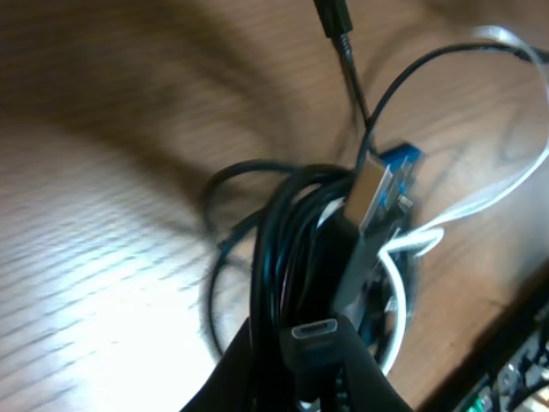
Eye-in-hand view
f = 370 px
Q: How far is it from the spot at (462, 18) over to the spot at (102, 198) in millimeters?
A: 256
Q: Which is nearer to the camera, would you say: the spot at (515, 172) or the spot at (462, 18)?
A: spot at (462, 18)
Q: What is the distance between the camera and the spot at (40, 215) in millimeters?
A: 146
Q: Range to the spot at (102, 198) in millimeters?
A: 156
